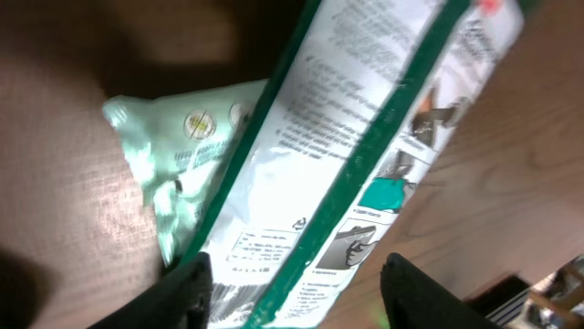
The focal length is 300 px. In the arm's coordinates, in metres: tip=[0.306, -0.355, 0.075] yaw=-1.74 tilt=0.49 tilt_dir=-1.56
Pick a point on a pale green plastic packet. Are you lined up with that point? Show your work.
Pale green plastic packet: pixel (179, 131)
Going straight down, the gripper lands at: (243, 204)
Gap right in the image ~ -0.022 m
Gap up in the image ~ 0.034 m
Image right, in the arm's axes = (cos(yaw), sin(yaw)) = (cos(-1.74), sin(-1.74)) = (-0.168, -0.986)
Image up, in the arm's axes = (-sin(yaw), cos(yaw)) = (0.986, -0.168)
Move = gap right * image right + gap up * image up = -0.022 * (-0.168, -0.986) + 0.034 * (0.986, -0.168) = (0.037, 0.016) m
Target = tip + move = (0.306, -0.355) + (0.037, 0.016) = (0.343, -0.339) m
Length of the move = sqrt(0.037**2 + 0.016**2) = 0.040 m
Lined up (within 0.02 m)? 0.040 >= 0.02, so no
